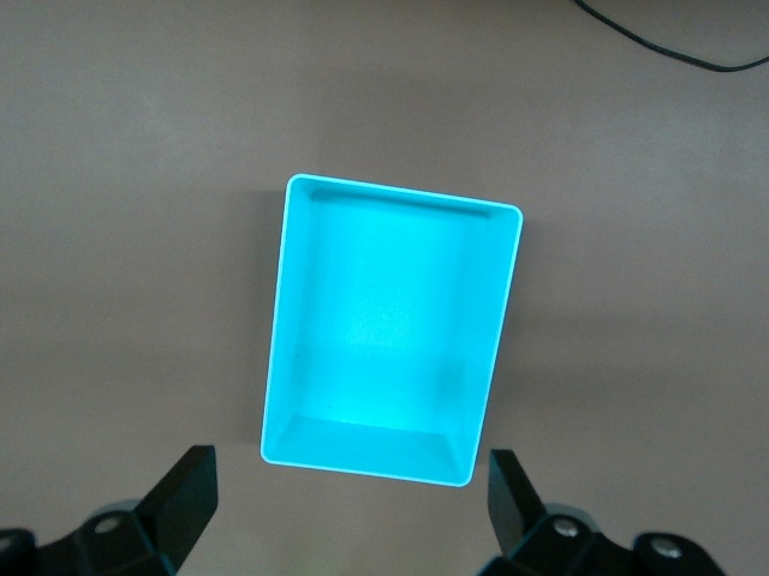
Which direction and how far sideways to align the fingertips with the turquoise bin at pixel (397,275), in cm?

right 2.7 cm

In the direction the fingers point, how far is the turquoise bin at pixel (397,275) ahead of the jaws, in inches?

roughly 16.3 in

